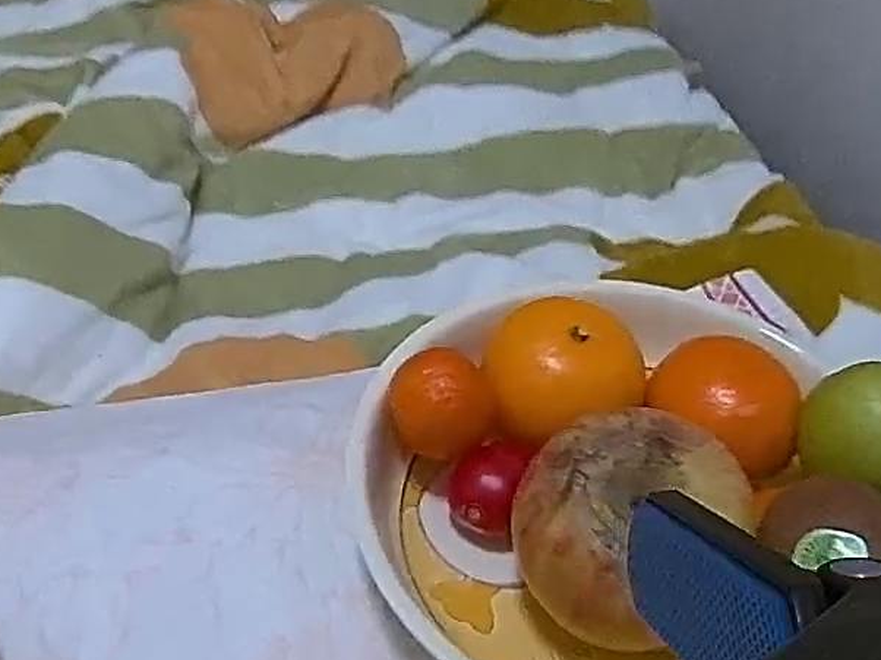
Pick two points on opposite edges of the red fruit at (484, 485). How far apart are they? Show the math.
True span ≈ 3.2 cm
Endpoints: (470, 533), (499, 438)
Apparent span = √((499 - 470)² + (533 - 438)²) = 99 px
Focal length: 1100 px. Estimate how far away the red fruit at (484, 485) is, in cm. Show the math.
Depth = focal length · true span / apparent span = 1100 · 3.2 / 99 = 35.6 cm
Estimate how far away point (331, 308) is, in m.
0.702
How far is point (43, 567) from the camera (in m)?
0.337
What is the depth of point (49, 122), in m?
0.861
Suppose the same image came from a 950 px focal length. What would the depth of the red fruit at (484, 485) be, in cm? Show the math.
Depth = focal length · true span / apparent span = 950 · 3.2 / 99 = 30.7 cm
